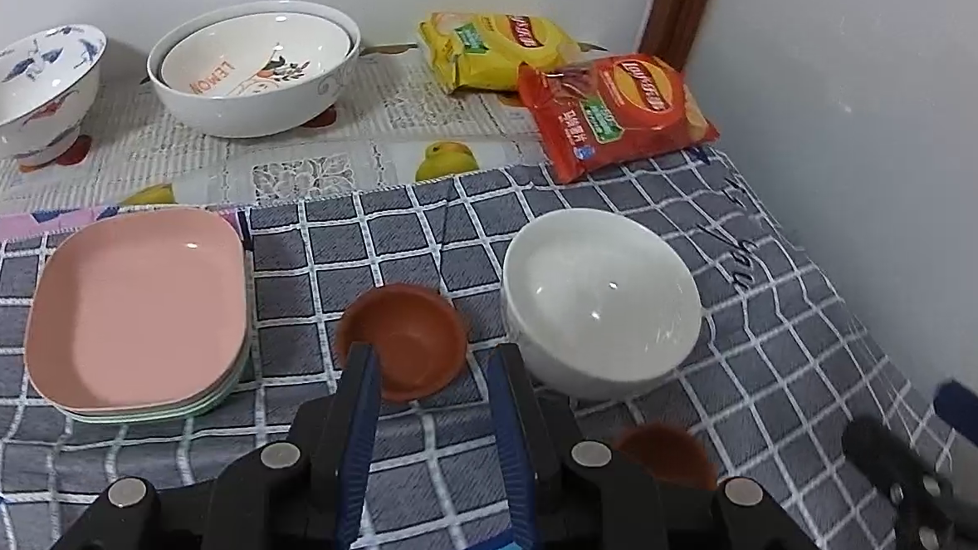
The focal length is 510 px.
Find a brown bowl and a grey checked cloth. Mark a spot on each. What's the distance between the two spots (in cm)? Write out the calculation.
Brown bowl: at (416, 332), depth ≈ 29.3 cm
Grey checked cloth: at (780, 370), depth ≈ 30.4 cm
Offset across the image ≈ 27.1 cm
Depth offset = 30.4 - 29.3 = 1.1 cm
Straight-line distance = √(offset across the image² + depth offset²) = √(27.1² + 1.1²) = 27.1 cm
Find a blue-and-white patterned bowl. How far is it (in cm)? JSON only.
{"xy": [28, 95], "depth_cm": 40.5}
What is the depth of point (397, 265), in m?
0.342
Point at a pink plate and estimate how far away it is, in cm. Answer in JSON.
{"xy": [139, 310], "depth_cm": 27.9}
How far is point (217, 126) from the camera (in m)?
0.379
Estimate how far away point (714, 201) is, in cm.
42.2
